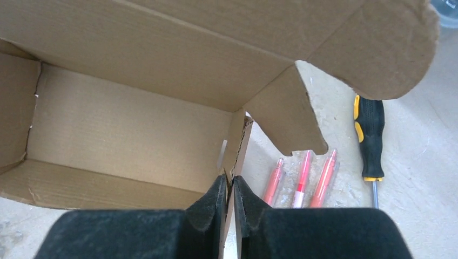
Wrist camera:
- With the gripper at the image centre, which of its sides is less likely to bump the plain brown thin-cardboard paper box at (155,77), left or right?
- right
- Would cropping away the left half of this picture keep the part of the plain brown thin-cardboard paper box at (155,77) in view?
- no
